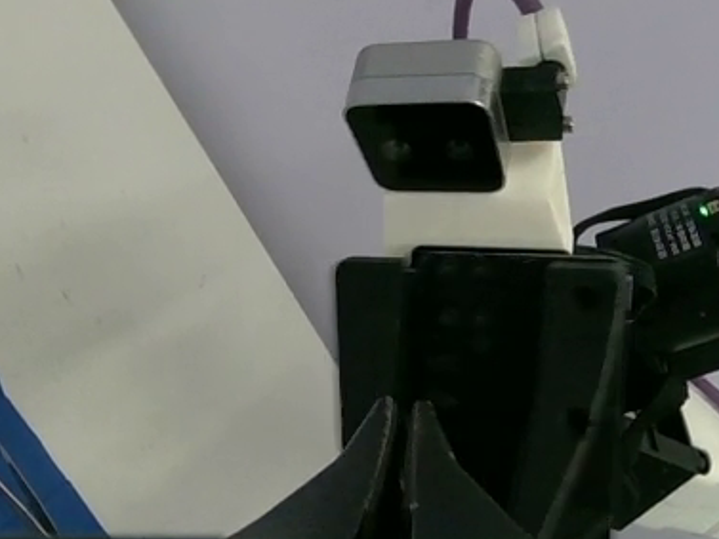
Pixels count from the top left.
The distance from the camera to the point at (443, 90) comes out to 0.199m.
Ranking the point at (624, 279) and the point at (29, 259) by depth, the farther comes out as the point at (29, 259).
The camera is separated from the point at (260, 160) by 0.820m.
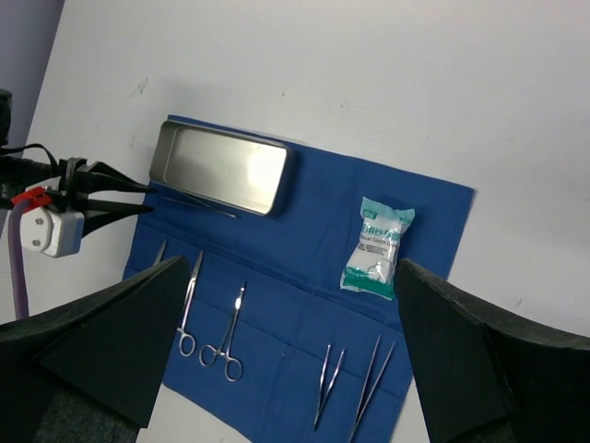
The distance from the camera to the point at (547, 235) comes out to 0.338m.
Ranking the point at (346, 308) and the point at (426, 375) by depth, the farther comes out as the point at (346, 308).
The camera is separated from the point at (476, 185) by 0.365m.
